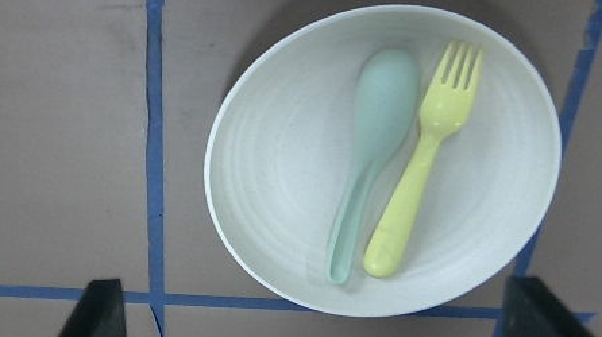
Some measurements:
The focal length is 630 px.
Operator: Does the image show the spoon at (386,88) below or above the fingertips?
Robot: above
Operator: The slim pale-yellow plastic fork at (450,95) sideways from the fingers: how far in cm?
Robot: 8.3 right
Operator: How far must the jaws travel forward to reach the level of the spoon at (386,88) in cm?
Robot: 19.8
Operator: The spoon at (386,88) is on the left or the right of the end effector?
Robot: right
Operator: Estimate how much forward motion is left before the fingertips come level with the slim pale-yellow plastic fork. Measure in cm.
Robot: 19.2
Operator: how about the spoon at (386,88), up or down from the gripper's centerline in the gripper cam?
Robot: up
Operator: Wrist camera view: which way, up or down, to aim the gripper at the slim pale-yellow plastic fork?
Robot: up
